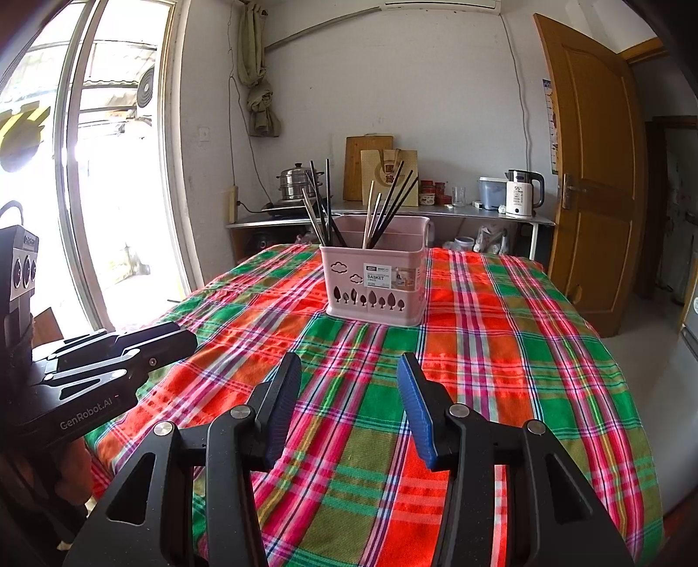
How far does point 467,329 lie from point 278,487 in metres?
0.302

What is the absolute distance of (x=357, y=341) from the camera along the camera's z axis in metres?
0.347

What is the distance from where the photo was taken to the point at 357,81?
4.517ft

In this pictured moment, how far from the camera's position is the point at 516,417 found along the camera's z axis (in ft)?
0.665

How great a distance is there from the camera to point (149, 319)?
181.7 cm

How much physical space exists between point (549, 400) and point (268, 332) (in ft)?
1.237

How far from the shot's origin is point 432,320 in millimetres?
375

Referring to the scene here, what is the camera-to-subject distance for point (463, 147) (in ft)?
4.538

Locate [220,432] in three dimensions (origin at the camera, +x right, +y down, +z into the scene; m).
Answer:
(-0.037, 0.041, 0.064)

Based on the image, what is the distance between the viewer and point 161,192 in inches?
45.86

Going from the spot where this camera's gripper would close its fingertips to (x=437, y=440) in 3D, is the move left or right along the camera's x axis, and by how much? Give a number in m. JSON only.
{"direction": "right", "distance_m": 0.025}

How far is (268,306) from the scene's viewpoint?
0.441 m

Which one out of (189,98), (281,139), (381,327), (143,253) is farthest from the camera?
(143,253)

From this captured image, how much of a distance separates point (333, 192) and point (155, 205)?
117.0cm

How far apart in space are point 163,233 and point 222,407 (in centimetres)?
148.6

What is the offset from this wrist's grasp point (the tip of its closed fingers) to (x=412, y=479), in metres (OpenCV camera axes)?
(0.051, 0.111, 0.041)

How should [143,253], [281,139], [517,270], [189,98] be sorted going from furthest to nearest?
[143,253] > [281,139] > [189,98] > [517,270]

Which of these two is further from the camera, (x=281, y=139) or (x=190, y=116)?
(x=281, y=139)

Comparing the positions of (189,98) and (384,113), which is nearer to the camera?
(189,98)

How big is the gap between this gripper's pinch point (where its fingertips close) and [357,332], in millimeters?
239

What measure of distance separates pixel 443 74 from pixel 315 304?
1.729 m

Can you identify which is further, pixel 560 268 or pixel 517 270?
pixel 560 268

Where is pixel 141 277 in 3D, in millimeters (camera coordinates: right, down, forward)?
(-2787, -210, 2851)

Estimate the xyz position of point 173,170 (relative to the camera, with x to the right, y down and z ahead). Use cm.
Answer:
(-94.6, -66.7, 113.3)

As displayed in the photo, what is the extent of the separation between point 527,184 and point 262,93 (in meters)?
1.733

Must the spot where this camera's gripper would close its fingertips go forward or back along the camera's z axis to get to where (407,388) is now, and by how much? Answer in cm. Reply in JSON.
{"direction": "back", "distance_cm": 2.9}

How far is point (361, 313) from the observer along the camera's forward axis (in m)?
0.398
